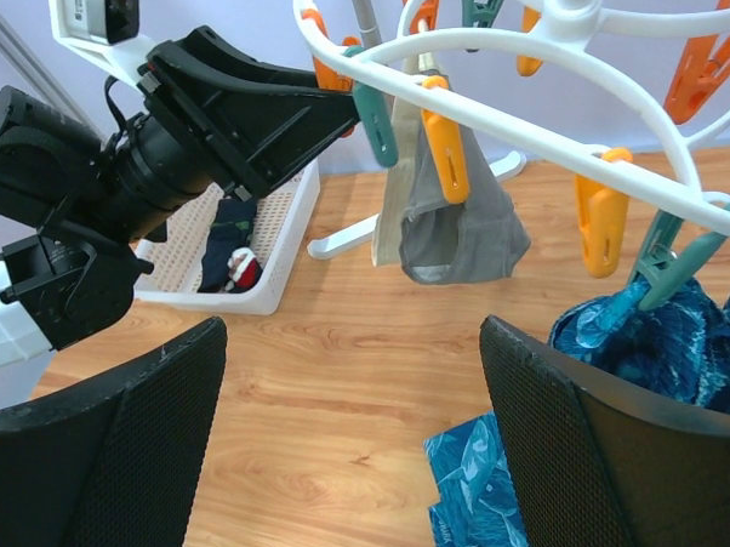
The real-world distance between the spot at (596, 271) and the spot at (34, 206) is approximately 12.3 inches.
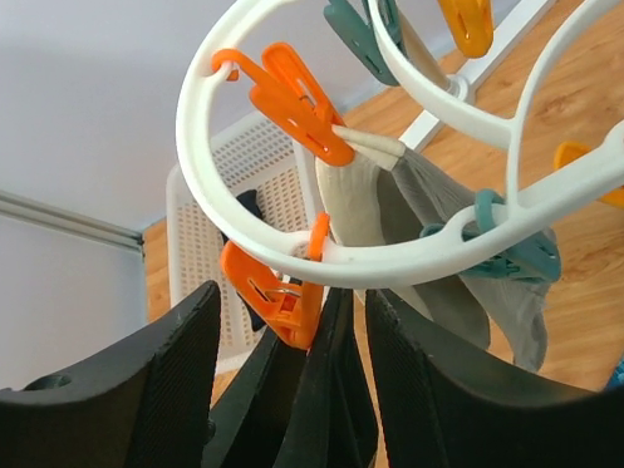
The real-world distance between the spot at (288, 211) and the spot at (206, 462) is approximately 24.6 inches.
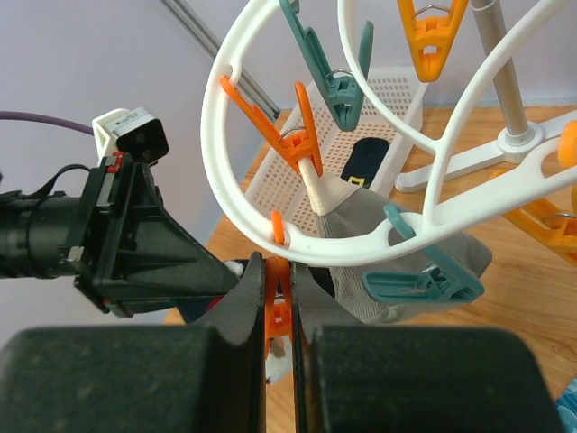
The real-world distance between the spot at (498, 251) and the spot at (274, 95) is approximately 25.8 inches.
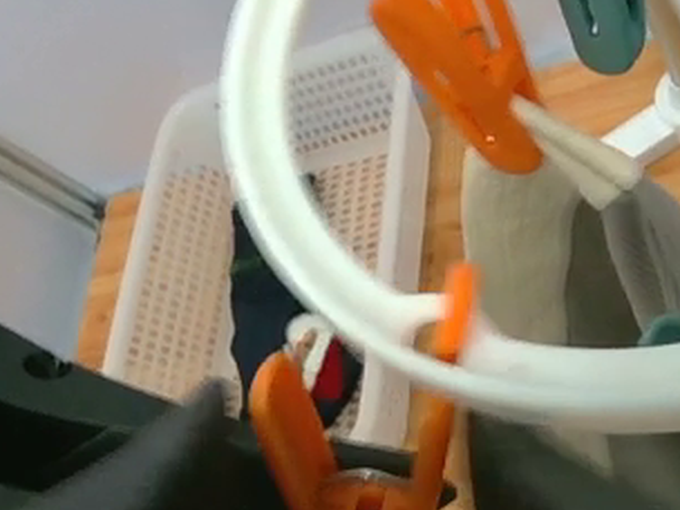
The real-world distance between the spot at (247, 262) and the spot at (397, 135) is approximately 8.1 inches.
